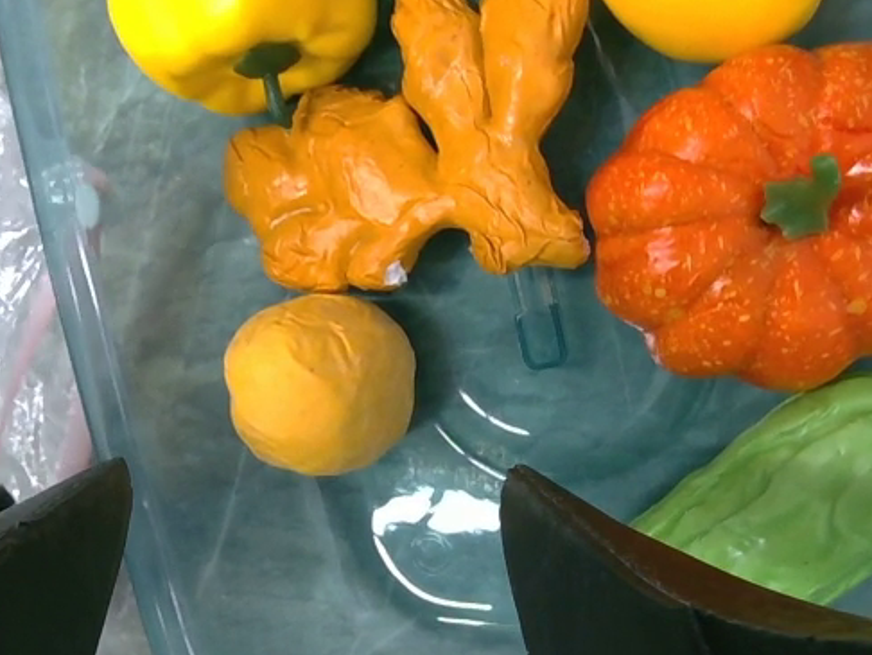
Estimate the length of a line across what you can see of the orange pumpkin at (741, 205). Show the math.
Physical span ≈ 7.1 cm
Opposite edges: (741, 56), (741, 377)
Apparent span = 377 - 56 = 321 px
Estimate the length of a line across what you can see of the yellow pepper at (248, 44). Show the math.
Physical span ≈ 7.3 cm
Opposite edges: (122, 44), (365, 44)
Apparent span = 365 - 122 = 243 px
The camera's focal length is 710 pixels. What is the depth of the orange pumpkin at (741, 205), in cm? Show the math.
Depth = focal length × physical span / apparent span = 710 × 7.1 / 321 = 15.7 cm
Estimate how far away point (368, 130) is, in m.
0.21
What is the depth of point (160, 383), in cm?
30.6
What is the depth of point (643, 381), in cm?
21.9
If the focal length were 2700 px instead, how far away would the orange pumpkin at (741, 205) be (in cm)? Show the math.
Depth = focal length × physical span / apparent span = 2700 × 7.1 / 321 = 59.7 cm
